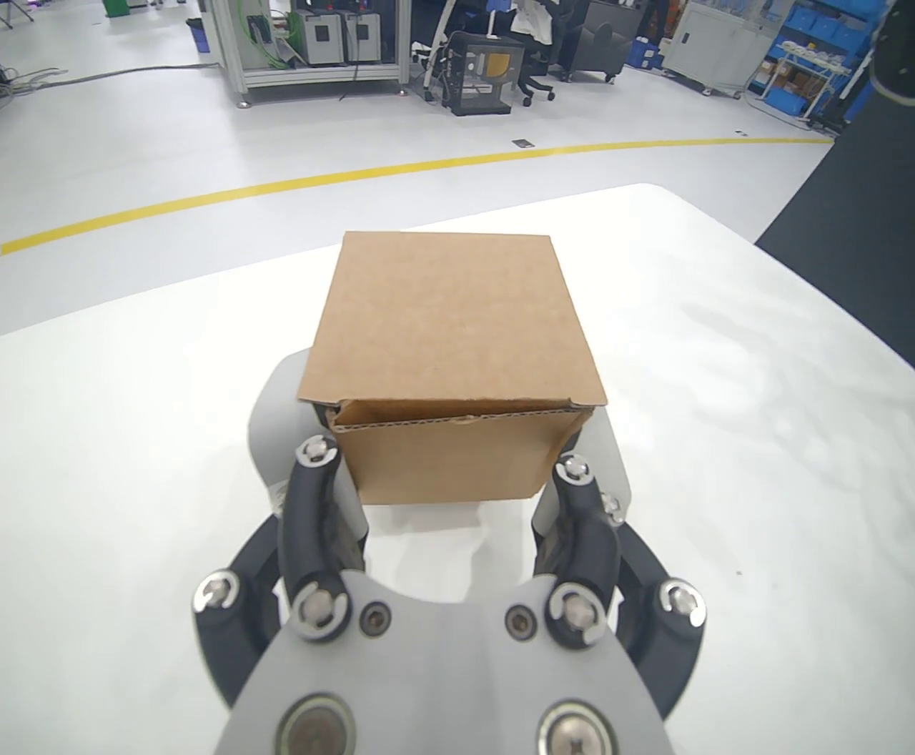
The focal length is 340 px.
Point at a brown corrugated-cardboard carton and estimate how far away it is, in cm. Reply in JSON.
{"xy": [452, 368], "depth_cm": 9.2}
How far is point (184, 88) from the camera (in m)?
2.27
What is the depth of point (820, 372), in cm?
26.5
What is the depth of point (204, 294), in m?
0.25
